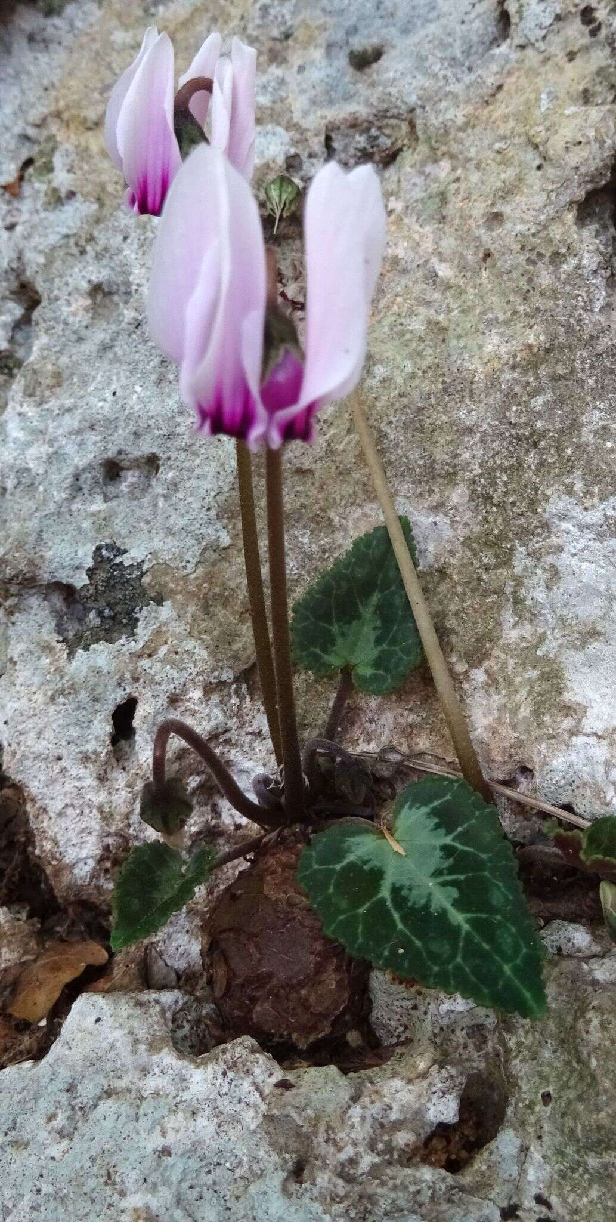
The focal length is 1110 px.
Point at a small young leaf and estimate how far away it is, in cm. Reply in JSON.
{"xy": [432, 897], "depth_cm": 12.6}
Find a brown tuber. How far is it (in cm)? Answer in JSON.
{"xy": [280, 958], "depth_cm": 13.9}
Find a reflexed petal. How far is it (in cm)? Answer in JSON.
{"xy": [225, 303], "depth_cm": 9.6}
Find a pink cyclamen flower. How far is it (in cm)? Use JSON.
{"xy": [238, 311], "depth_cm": 9.7}
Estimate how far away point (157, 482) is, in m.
0.180
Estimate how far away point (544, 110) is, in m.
0.176
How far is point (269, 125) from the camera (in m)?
0.195
